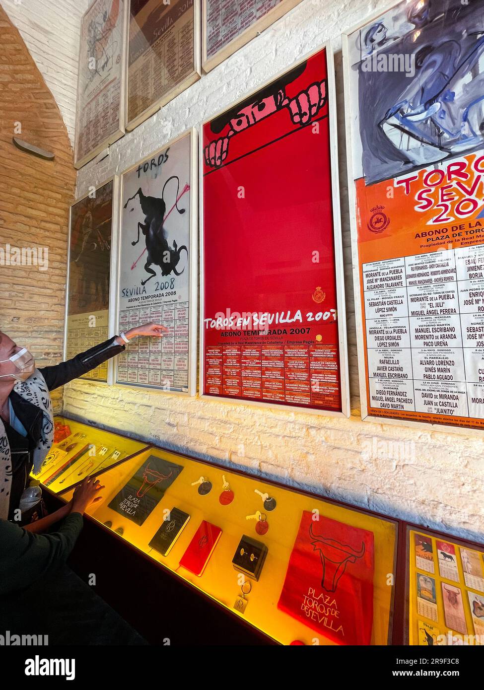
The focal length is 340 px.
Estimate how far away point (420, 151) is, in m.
1.377
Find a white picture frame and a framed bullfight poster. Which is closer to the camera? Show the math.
White picture frame: at (336, 247), depth ~ 153.7 cm
Framed bullfight poster: at (275, 247), depth ~ 174.9 cm
Compare the depths: 153.7 < 174.9
Closer to the camera: white picture frame
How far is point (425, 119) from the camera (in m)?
1.379
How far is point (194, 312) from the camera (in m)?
2.105
